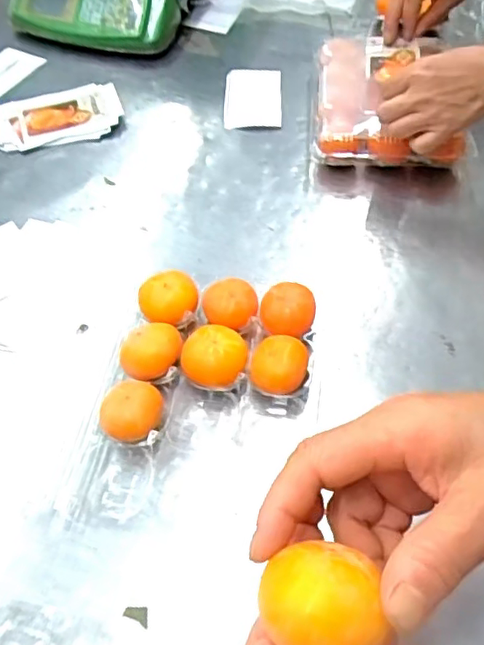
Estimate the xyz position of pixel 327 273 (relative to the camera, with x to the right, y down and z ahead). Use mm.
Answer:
(83, -48, 553)

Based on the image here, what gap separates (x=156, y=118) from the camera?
0.72 meters

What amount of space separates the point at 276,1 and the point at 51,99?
0.36 meters

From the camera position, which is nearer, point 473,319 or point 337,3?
point 473,319

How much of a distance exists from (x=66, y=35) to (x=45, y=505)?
0.63m

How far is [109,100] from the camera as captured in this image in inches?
27.72

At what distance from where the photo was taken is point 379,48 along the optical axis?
2.110ft

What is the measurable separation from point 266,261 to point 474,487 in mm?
376

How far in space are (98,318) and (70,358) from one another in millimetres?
45

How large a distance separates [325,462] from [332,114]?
477 millimetres

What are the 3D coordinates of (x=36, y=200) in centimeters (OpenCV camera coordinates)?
(-22.1, -13.2, 63.5)

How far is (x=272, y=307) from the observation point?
19.11 inches

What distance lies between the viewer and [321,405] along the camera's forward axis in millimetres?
478

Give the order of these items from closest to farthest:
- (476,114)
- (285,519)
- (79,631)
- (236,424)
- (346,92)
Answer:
(285,519) → (79,631) → (236,424) → (476,114) → (346,92)

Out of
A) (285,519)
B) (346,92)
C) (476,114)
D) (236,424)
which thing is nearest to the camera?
(285,519)

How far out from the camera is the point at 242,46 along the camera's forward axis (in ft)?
2.57

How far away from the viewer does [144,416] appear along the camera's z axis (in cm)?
44.4

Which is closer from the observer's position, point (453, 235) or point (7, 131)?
point (453, 235)

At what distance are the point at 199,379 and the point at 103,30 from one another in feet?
1.77

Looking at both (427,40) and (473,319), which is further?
(427,40)

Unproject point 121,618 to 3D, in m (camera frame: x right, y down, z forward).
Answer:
(-0.078, 0.193, 0.397)

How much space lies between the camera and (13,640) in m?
0.39

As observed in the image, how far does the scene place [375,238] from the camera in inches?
22.43
